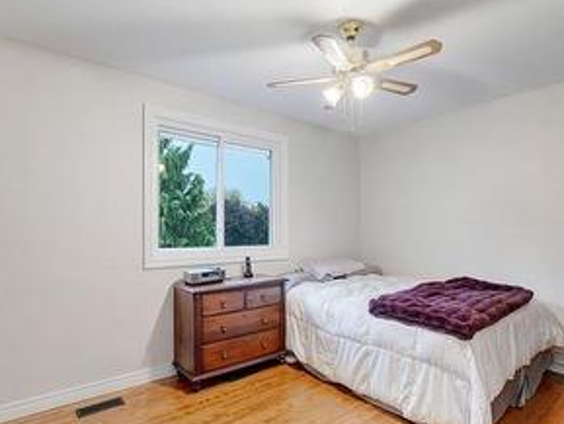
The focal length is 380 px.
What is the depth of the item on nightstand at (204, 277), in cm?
295.1
